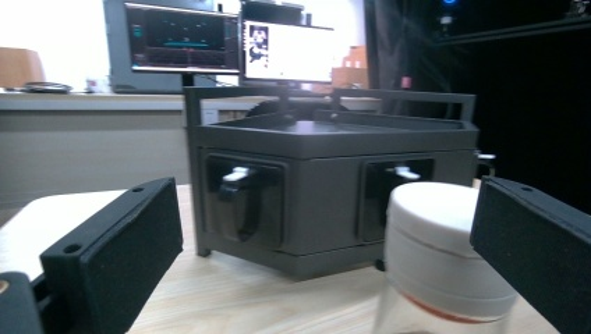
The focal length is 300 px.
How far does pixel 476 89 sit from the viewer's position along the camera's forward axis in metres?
1.407

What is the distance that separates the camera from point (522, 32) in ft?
3.856

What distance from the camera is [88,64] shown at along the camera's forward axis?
2.552 m

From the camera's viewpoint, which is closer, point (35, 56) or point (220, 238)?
point (220, 238)

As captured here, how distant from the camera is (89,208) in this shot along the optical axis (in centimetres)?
45.2

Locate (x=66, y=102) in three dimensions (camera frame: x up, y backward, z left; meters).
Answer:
(0.279, -1.279, 0.976)

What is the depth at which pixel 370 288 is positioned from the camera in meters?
0.283

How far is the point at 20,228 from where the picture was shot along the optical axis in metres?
0.383

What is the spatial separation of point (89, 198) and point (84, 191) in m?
1.144

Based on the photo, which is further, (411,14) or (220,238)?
(411,14)

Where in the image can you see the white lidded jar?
(448, 266)

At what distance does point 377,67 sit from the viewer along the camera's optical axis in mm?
2027

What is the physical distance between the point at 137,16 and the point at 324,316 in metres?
1.903

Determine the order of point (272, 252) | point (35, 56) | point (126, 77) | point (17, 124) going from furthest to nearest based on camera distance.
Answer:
point (35, 56), point (126, 77), point (17, 124), point (272, 252)

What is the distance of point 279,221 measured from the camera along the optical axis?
0.264 metres

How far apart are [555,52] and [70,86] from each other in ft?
6.679

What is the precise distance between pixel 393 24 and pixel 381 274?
1.634 m

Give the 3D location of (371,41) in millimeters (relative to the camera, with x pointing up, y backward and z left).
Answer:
(807, -1921, -483)
